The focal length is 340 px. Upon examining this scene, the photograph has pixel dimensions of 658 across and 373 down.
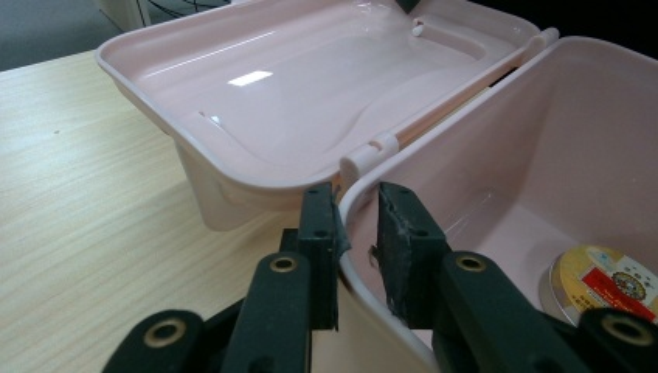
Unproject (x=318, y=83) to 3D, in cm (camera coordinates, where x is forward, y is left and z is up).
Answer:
(22.0, 0.7, 6.8)

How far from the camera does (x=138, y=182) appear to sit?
0.814ft

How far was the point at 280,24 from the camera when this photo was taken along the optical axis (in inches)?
9.83

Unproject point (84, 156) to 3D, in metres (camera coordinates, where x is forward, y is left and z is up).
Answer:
(0.259, 0.189, 0.024)

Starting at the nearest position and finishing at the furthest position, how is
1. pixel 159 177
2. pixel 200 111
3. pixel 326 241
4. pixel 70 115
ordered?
pixel 326 241 → pixel 200 111 → pixel 159 177 → pixel 70 115

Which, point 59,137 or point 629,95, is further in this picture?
point 59,137

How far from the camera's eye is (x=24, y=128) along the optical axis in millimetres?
270

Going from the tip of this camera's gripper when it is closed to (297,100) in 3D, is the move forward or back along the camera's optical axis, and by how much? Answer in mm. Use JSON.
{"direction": "forward", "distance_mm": 93}

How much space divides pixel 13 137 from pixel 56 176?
0.062m

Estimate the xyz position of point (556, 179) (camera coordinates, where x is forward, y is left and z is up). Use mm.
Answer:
(243, -165, 5)

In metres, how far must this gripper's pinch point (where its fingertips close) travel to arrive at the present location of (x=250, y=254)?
0.129

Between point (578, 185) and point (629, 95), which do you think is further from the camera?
point (578, 185)

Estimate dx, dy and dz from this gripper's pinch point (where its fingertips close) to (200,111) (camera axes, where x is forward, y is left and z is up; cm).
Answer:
(7.4, 8.1, 5.0)

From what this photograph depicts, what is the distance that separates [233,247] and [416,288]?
0.557ft

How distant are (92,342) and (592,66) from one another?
0.323 meters

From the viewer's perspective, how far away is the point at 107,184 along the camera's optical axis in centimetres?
24.4

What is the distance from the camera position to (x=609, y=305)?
7.62 inches

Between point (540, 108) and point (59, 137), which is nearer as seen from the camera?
point (540, 108)

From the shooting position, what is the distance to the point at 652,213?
0.686 feet

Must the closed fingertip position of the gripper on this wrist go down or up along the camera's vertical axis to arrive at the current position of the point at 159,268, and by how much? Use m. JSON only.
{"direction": "down", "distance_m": 0.043}

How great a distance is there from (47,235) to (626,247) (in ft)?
1.253

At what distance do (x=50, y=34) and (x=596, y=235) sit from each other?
2.029m

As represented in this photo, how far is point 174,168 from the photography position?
261 mm

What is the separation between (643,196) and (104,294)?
331 mm

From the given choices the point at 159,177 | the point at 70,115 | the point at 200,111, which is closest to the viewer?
the point at 200,111

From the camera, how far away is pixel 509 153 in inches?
9.40

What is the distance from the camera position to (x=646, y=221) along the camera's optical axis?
21.3 centimetres
